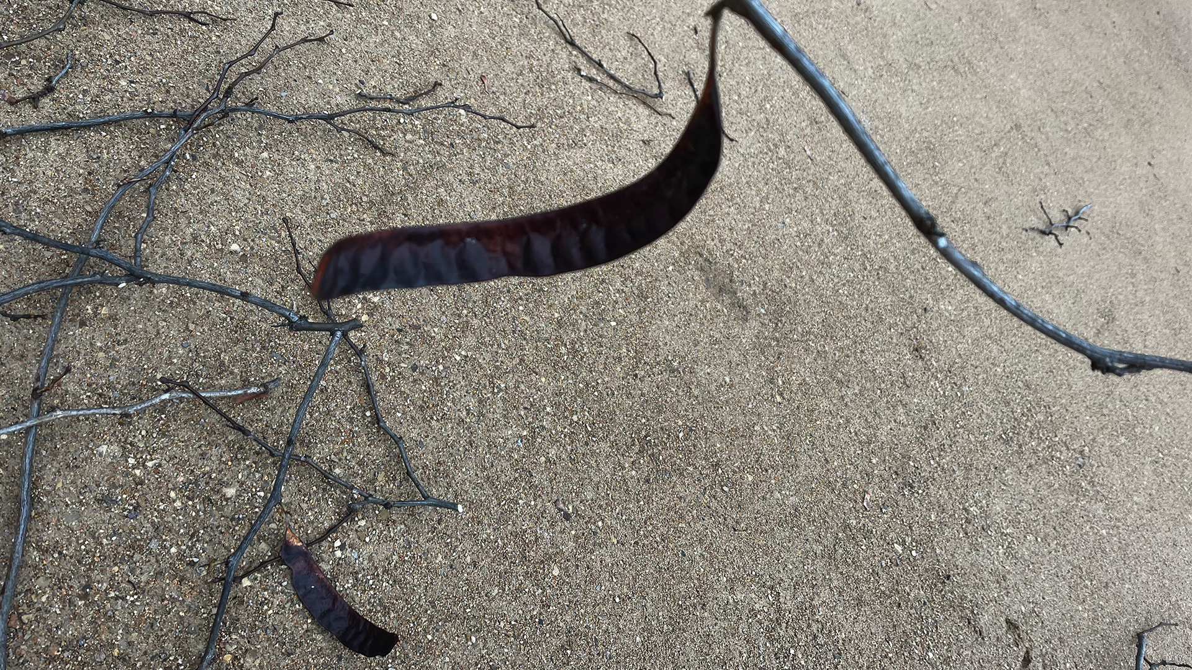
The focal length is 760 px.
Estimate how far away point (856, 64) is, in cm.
58.5
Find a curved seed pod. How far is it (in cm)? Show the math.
Position in the image: (536, 231)
Edge pixels: (315, 296), (719, 164)
Span in the image = sqrt((719 - 315)^2 + (296 - 164)^2) = 425 px
True span ≈ 11.5 cm
Depth = focal length * true span / span in the image = 760 * 11.5 / 425 = 20.6 cm
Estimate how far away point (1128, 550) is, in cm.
50.3
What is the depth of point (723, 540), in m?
0.417
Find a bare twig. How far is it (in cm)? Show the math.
Position in the image: (620, 92)
Edge pixels: (576, 71), (673, 117)
Span in the image = sqrt((673 - 576)^2 + (117 - 71)^2) = 107 px
True span ≈ 7.1 cm
Depth = focal length * true span / span in the image = 760 * 7.1 / 107 = 50.4 cm
